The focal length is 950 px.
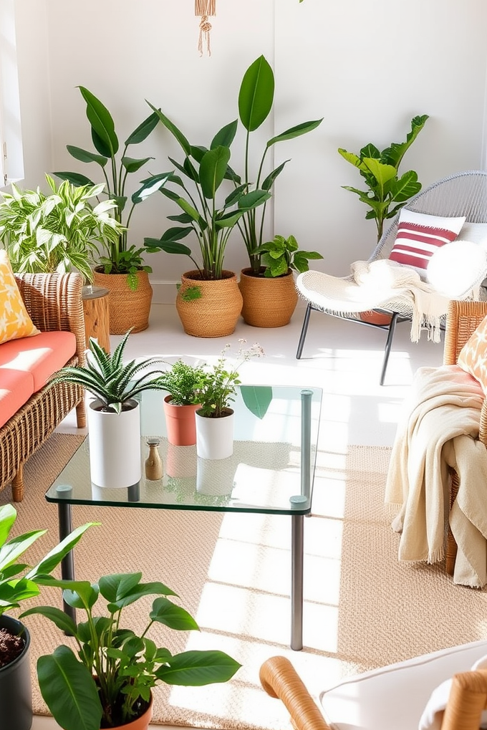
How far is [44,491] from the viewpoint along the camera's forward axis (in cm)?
352

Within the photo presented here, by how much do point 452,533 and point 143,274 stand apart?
9.96 ft

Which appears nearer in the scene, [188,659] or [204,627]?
[188,659]

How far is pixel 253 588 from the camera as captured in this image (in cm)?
286

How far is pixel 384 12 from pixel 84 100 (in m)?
1.89

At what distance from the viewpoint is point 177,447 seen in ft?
9.12

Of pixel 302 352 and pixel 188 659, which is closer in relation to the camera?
pixel 188 659

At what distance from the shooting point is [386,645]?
8.47 ft

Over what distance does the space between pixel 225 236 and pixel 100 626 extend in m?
3.64

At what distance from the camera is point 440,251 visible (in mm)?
4875

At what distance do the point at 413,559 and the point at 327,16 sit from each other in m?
3.71

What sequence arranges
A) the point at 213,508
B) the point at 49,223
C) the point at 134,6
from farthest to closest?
the point at 134,6, the point at 49,223, the point at 213,508

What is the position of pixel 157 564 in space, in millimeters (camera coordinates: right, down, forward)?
(-266, 615, 2978)

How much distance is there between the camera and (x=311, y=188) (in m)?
5.83

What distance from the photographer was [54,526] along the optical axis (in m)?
3.21

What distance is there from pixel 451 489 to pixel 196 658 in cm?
113

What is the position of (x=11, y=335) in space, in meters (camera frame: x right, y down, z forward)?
(-0.92, -0.12, 3.72)

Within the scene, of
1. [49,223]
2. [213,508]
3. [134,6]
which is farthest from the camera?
[134,6]

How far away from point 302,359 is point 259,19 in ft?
7.04

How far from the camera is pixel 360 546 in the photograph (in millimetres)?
3116

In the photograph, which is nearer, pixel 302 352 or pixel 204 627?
pixel 204 627

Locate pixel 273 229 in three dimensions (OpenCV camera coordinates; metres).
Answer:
(0.19, -0.85, 5.94)

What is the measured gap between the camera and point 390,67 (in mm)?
5587
